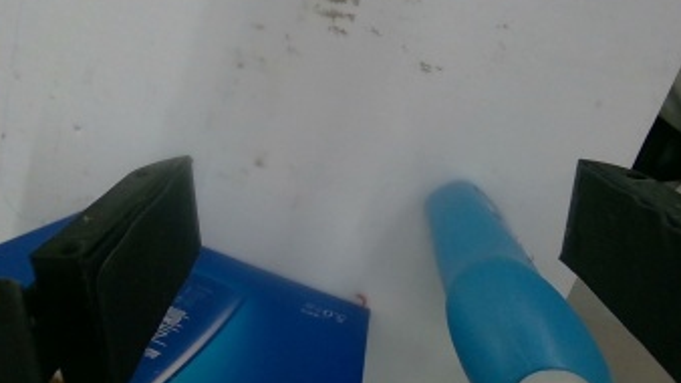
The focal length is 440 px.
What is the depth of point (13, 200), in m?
0.373
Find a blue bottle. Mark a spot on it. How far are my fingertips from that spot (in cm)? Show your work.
Where the fingertips would meet: pixel (374, 176), depth ≈ 11.4 cm
Blue bottle: pixel (522, 337), depth ≈ 16.9 cm
Forward = object depth - fingertip depth = 16.9 - 11.4 = 5.5 cm
Right of the fingertips ≈ 6.3 cm
Down from the fingertips ≈ 6.6 cm
Distance = √(forward² + right² + down²) = √(5.5² + 6.3² + 6.6²) = 10.7 cm
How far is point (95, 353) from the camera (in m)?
0.065
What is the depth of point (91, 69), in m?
0.345
